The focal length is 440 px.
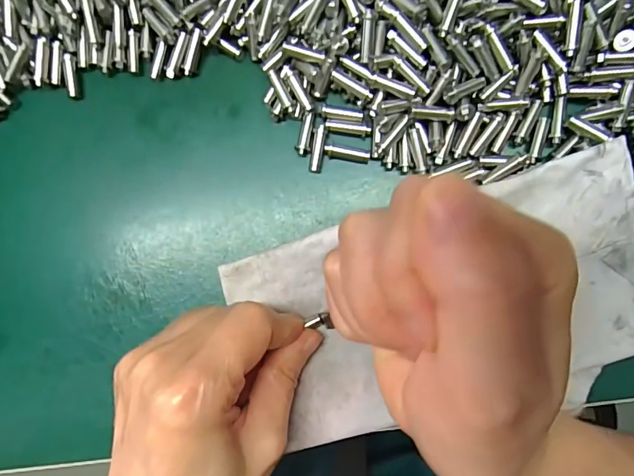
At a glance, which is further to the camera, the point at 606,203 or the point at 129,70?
the point at 129,70

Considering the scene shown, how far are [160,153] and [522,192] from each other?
0.562ft

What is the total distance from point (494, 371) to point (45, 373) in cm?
21.5

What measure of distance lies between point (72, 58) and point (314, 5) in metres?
0.123

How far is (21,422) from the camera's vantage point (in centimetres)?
21.1

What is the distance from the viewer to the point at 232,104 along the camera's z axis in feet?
0.695

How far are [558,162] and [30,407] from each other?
26.7cm

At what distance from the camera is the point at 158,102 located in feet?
0.713

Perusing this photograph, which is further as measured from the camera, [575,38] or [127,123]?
[127,123]

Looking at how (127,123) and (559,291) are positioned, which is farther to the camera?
(127,123)

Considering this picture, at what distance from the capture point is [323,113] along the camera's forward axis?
7.92 inches

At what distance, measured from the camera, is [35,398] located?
21.4cm

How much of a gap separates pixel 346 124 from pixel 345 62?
2.7 cm

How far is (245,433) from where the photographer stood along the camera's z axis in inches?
6.51

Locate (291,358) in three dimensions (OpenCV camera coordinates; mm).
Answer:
(-11, 50, 185)

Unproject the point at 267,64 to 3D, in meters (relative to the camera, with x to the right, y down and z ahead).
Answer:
(-0.023, -0.079, 0.199)

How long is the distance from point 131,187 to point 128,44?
0.226ft

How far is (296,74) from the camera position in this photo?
197mm

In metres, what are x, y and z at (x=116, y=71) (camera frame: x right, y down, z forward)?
(-0.099, -0.082, 0.215)

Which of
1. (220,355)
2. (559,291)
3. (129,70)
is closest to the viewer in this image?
(559,291)

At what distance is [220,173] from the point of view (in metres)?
0.215

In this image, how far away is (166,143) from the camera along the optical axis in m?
0.219

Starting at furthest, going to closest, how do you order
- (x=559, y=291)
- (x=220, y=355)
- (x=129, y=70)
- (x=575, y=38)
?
(x=129, y=70) → (x=575, y=38) → (x=220, y=355) → (x=559, y=291)
